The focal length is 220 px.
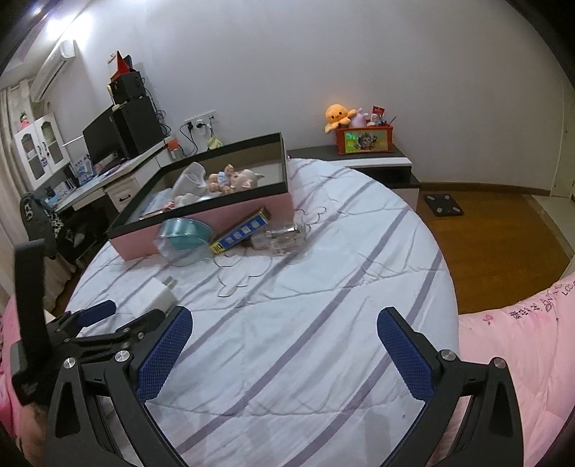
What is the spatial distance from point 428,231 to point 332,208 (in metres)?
0.120

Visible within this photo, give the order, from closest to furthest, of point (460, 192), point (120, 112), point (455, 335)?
point (455, 335) → point (120, 112) → point (460, 192)

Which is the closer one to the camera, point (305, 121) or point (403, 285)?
point (403, 285)

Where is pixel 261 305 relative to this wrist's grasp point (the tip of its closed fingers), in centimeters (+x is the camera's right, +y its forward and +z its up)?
(-2.0, 5.8, -1.5)

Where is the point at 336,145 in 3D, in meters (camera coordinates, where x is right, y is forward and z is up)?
(0.338, 1.286, 0.646)

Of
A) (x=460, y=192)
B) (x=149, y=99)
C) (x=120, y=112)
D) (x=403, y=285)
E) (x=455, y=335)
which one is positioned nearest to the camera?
(x=455, y=335)

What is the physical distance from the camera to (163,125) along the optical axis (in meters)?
1.257

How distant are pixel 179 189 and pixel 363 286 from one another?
0.882 ft

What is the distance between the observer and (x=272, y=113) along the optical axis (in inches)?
47.67

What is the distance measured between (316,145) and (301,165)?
1.102 meters

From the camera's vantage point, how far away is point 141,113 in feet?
3.317

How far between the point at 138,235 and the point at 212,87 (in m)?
1.320

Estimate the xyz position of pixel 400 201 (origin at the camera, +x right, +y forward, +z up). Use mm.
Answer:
(153, 257, 58)

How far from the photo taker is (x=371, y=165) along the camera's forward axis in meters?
1.015

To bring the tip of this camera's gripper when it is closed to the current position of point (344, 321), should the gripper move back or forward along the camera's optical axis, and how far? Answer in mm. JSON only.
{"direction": "forward", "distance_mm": 29}

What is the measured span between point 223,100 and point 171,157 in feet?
1.715

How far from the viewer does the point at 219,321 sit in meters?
0.183

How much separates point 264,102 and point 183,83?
579mm

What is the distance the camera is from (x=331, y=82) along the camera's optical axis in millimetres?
1038

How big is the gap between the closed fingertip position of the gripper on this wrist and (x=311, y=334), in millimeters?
45

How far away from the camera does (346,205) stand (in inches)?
10.42

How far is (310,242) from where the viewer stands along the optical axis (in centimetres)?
23.2

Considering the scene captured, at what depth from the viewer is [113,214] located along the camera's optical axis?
5.855 feet

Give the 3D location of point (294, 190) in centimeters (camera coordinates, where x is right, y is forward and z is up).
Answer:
(1.6, 31.7, 8.2)

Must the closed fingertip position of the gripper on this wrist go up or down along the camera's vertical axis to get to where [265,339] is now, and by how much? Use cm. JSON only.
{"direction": "down", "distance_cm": 3.6}

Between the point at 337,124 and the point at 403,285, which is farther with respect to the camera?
the point at 337,124

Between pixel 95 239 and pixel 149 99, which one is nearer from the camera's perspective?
pixel 149 99
